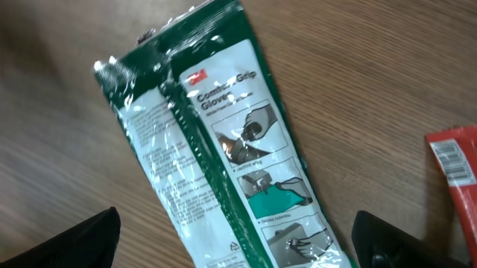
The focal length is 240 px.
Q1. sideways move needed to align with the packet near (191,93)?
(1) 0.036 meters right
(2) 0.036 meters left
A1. (2) 0.036 meters left

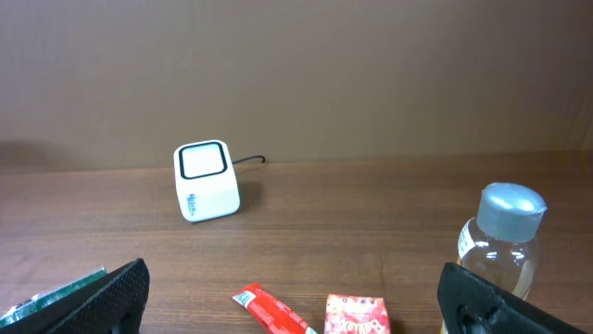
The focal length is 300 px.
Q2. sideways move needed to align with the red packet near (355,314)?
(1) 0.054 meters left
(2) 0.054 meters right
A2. (2) 0.054 meters right

